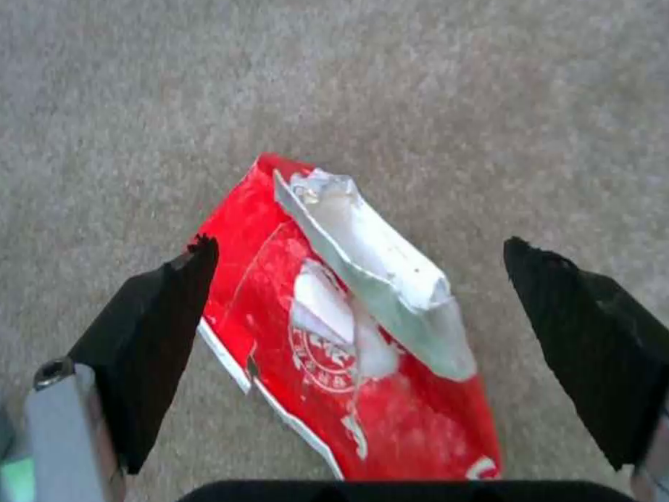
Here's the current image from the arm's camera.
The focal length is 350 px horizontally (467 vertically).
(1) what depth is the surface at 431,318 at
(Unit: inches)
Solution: 4.5 in.
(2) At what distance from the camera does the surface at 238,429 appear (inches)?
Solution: 6.7 in.
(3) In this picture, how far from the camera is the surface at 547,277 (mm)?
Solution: 101 mm.
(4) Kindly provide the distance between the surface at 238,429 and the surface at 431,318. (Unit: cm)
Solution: 10.9 cm.
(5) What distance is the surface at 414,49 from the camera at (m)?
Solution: 0.208 m.
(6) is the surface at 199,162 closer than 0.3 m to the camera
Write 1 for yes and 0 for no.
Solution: 1
